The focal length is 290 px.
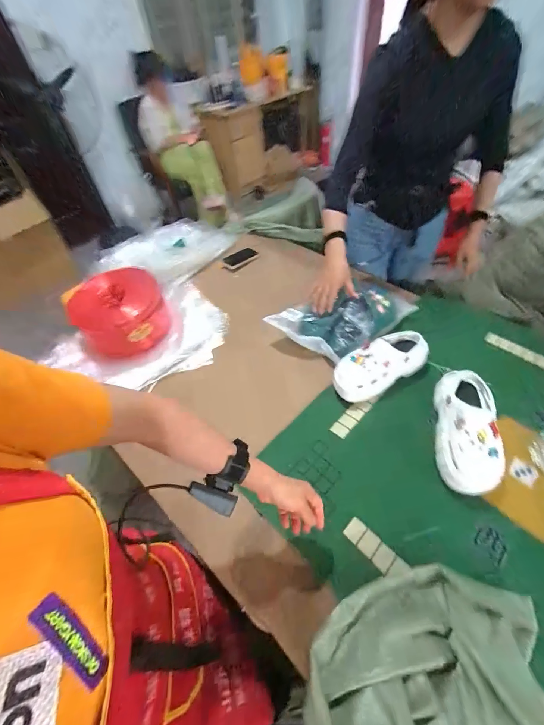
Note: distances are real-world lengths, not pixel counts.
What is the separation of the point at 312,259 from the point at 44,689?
3.307 ft

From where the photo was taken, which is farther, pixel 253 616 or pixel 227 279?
pixel 227 279

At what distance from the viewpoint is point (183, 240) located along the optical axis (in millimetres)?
1179

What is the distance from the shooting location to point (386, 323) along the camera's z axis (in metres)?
0.819

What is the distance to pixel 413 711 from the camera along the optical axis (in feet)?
1.277

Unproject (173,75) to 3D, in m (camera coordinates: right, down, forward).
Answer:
(-0.665, -1.931, 1.968)

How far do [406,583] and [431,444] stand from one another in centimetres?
27.8

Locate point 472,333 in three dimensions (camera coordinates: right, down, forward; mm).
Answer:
(567, -81, 827)

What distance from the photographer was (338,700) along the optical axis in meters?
0.414

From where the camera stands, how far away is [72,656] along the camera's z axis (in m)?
0.170

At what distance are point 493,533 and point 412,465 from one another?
17.4 cm

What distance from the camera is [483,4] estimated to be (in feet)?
1.944

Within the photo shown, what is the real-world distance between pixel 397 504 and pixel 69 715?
0.563 m

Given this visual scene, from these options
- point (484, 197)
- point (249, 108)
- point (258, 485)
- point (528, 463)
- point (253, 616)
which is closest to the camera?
point (258, 485)

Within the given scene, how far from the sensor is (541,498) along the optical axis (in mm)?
629

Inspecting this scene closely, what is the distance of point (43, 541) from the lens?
17.6cm

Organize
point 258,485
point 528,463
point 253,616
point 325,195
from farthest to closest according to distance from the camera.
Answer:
1. point 325,195
2. point 528,463
3. point 253,616
4. point 258,485

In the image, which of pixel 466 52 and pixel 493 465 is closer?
pixel 493 465

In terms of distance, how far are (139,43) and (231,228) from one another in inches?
45.07

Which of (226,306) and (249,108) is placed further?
(249,108)

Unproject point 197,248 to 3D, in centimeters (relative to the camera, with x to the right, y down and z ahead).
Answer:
(-30.1, -45.6, 117.4)

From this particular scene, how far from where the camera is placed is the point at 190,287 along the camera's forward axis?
3.280ft

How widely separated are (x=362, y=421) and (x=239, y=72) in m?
2.487
